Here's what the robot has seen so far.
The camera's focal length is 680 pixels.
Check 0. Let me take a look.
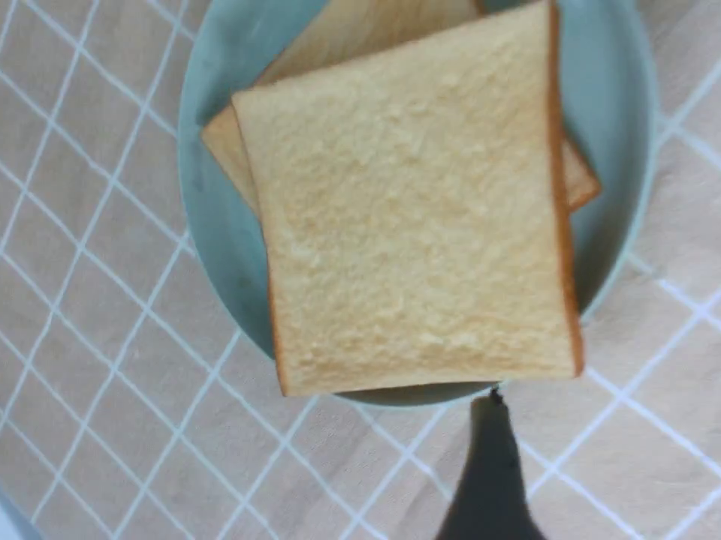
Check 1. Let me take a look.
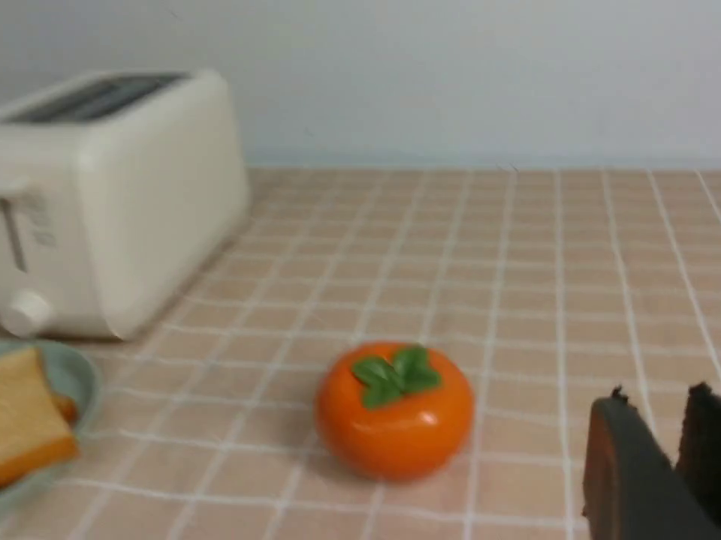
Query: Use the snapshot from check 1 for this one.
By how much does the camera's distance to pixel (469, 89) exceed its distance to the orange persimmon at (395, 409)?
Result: ~39.4 cm
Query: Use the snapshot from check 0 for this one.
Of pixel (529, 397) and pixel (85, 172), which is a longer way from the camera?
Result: Pixel (85, 172)
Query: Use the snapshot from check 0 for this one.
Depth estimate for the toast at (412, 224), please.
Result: ~22.9 cm
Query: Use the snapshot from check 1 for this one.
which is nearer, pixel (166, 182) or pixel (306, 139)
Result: Pixel (166, 182)
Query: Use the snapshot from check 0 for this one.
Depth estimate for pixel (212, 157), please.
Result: ~29.1 cm
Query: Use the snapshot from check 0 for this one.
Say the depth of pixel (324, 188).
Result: ~24.2 cm
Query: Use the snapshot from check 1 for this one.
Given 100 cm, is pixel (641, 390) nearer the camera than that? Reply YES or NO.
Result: YES
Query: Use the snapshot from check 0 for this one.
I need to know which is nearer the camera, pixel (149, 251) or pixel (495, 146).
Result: Pixel (495, 146)
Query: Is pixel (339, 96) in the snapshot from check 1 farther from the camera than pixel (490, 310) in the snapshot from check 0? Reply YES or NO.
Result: YES
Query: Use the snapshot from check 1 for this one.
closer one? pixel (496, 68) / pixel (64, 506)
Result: Pixel (64, 506)
